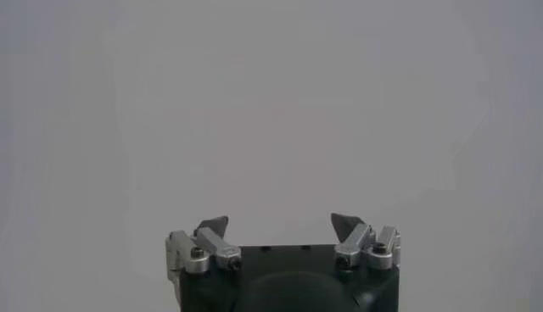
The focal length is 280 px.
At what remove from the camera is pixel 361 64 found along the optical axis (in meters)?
0.430

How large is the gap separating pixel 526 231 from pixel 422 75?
26.4cm

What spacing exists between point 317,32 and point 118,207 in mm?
407

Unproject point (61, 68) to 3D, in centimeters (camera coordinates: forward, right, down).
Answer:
(44.7, -34.3, -15.0)

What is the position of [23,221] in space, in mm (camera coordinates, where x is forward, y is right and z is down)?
(419, -379, 92)

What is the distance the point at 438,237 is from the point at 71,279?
0.525m

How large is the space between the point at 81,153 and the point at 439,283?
21.96 inches

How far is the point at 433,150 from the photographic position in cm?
40.6

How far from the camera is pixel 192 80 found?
43.8 centimetres

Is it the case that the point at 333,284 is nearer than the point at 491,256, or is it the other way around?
the point at 333,284

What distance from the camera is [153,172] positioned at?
1.377 feet

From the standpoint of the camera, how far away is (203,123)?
428mm

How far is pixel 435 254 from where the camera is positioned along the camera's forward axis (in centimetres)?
38.3

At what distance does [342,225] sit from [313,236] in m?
0.192

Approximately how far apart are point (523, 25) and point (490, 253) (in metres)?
0.354

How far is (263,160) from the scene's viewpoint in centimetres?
41.5

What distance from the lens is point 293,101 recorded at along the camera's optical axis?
426 mm

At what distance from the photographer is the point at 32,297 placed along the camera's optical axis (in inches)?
15.68

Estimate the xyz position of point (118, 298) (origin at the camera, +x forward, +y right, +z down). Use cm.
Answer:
(39.1, -22.0, 19.5)

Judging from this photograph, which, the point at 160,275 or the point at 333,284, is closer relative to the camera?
the point at 333,284
